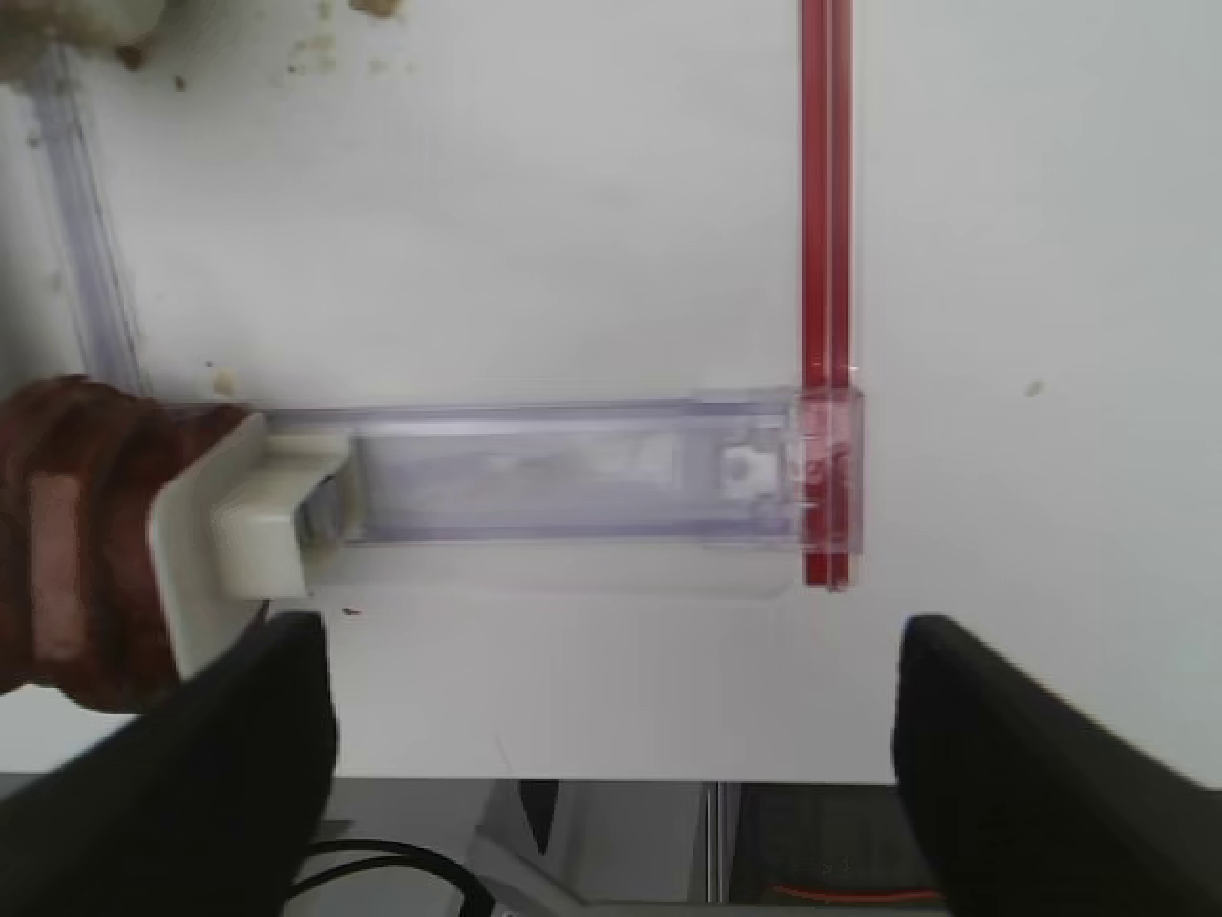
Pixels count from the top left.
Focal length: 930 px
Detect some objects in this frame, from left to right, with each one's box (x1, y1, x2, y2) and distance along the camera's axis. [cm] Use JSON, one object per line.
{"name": "brown and white object", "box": [0, 376, 361, 713], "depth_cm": 17.1}
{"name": "clear plastic strip", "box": [25, 46, 147, 394], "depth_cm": 21.7}
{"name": "clear plastic strip", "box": [271, 392, 859, 550], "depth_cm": 21.5}
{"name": "red strip", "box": [800, 0, 852, 588], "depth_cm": 19.1}

